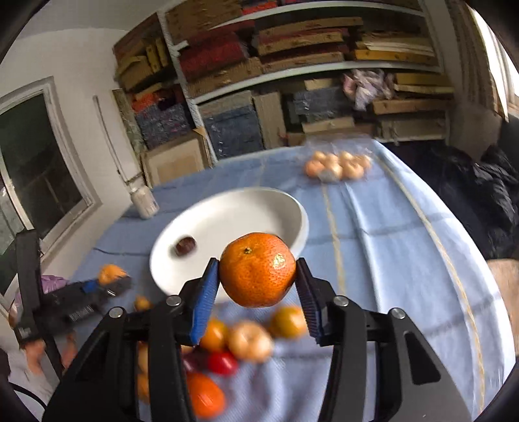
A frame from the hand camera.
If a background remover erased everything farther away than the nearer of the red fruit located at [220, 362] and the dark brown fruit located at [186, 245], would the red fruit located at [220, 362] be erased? No
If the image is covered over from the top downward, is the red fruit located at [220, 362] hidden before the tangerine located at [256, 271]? No
